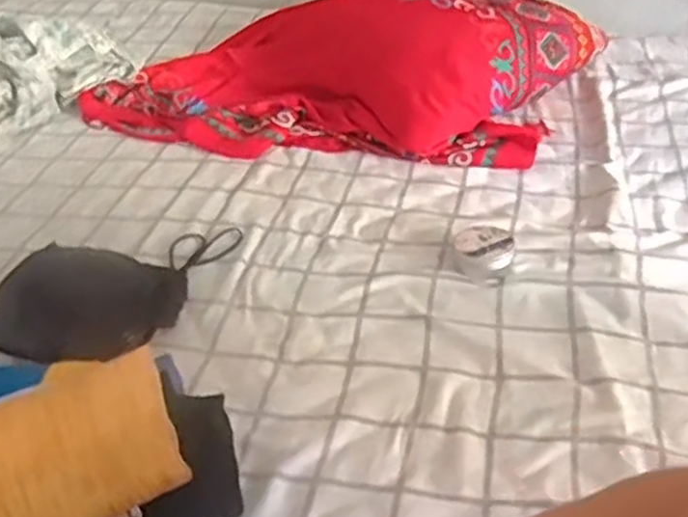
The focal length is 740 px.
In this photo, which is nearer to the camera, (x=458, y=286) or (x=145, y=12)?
(x=458, y=286)

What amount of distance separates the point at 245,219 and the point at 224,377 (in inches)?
9.94

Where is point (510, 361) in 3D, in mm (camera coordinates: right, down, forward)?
(157, 97, 698)

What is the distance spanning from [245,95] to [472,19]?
36.5 cm

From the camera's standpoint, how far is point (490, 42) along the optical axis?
98.3 centimetres

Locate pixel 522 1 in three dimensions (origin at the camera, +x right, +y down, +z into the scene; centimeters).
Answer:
(25.9, -37.4, 105.3)

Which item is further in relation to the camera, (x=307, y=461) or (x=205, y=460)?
(x=307, y=461)

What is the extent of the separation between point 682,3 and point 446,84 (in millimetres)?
634

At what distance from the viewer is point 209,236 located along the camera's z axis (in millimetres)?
891

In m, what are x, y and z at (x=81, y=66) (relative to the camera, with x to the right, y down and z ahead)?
(-0.424, -0.312, 1.212)

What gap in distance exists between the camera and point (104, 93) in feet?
3.832

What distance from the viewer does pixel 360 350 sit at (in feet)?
2.419

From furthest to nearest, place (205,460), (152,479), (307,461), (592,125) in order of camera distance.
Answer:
(592,125) → (307,461) → (205,460) → (152,479)

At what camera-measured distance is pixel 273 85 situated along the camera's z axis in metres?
1.137

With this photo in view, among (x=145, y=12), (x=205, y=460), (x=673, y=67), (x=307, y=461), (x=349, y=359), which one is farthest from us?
(x=145, y=12)

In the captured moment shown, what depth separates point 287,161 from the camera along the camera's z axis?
1016 mm

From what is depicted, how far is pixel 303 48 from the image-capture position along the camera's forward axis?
114.9 centimetres

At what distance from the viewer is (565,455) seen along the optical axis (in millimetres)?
621

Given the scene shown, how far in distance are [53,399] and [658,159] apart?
30.91 inches

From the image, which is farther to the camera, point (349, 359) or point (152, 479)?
point (349, 359)

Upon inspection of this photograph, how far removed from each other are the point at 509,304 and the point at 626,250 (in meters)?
0.151

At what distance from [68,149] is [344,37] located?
0.440m

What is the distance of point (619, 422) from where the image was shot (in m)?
0.632
